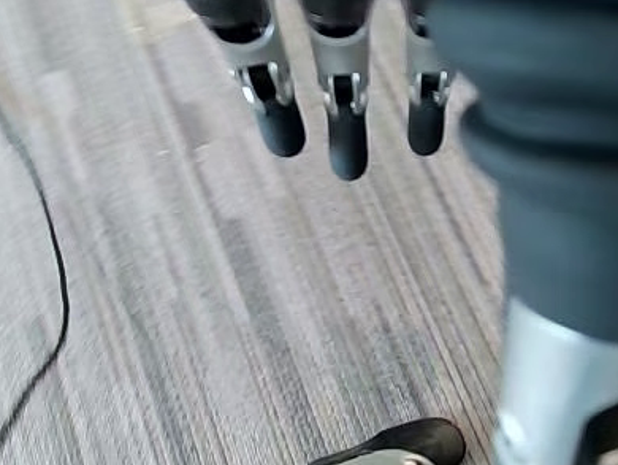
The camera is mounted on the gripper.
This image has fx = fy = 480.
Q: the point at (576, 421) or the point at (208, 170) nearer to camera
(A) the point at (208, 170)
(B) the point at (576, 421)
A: B
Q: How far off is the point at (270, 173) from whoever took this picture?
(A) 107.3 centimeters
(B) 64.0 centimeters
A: B
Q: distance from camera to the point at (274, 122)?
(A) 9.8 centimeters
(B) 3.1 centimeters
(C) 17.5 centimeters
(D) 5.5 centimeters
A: C
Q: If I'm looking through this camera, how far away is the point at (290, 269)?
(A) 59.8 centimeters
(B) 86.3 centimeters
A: A
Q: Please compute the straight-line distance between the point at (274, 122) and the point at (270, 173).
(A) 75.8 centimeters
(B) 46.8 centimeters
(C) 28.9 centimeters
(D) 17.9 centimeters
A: B
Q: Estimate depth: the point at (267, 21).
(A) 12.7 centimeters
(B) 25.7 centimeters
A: A
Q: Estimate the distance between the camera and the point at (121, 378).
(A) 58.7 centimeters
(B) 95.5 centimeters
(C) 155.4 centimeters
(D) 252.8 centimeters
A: A
